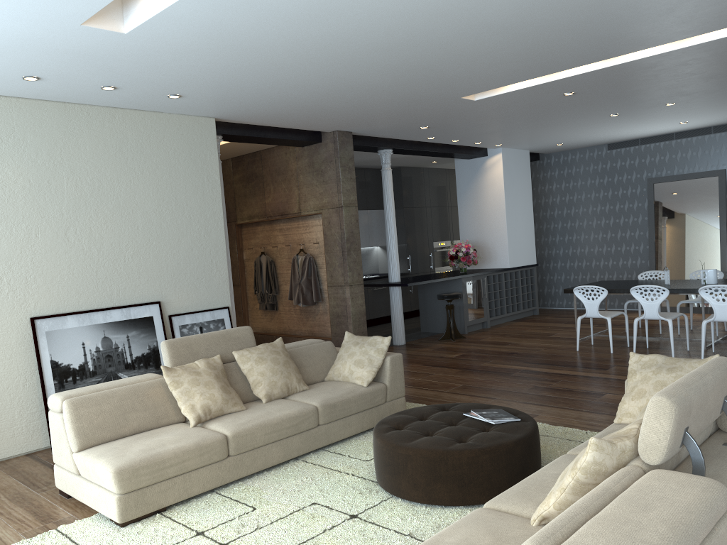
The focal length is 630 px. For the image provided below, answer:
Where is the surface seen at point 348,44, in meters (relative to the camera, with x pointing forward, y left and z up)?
(4.56, 0.11, 1.65)

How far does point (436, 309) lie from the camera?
10281mm

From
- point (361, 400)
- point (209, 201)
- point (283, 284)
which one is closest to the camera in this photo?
point (361, 400)

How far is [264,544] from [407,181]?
32.1 feet

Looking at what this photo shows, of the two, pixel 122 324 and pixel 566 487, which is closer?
pixel 566 487

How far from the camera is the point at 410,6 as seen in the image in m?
3.92

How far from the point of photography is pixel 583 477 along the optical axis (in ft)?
7.55

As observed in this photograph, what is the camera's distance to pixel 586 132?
971 centimetres

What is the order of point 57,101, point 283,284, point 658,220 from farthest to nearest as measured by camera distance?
point 658,220 → point 283,284 → point 57,101

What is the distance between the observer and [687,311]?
34.0 feet

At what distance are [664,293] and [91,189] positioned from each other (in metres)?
6.10

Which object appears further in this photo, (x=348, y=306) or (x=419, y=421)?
(x=348, y=306)

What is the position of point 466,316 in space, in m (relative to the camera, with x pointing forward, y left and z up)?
(9.94, -1.62, -0.70)

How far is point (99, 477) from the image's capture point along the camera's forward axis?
374 centimetres

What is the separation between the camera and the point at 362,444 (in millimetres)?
4804

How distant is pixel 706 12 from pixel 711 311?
693 centimetres

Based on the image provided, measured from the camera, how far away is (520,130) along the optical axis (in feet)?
29.6

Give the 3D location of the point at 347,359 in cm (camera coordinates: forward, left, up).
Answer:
(534, 14, -74)

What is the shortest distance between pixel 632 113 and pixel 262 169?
5131mm

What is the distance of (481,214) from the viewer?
1110 cm

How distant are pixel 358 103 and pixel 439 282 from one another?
14.2 feet

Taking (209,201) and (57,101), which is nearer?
(57,101)

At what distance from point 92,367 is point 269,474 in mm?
2244
